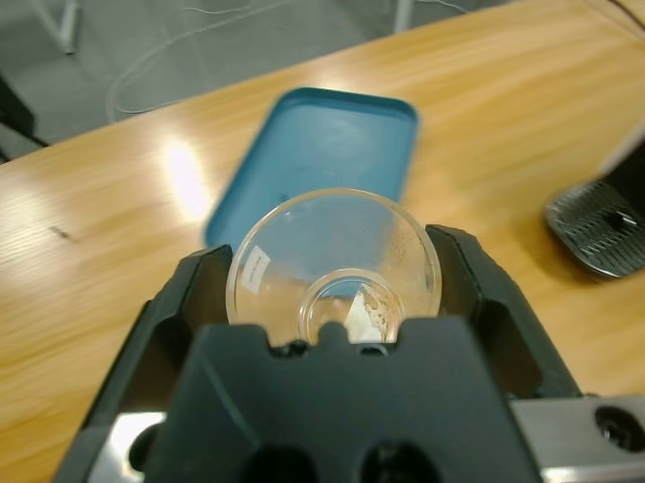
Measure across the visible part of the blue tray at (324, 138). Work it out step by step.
Real size ≈ 20.9 cm
Edges: (233, 179), (418, 122)
Apparent size = √((418 - 233)² + (179 - 122)²) = 194 px
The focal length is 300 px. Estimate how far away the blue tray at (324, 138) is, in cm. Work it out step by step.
Depth = focal length × real size / apparent size = 300 × 20.9 / 194 = 32.3 cm
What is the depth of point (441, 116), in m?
0.338
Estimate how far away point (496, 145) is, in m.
0.314
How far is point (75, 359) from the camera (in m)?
0.245
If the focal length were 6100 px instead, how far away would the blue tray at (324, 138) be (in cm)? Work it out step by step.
Depth = focal length × real size / apparent size = 6100 × 20.9 / 194 = 657.2 cm
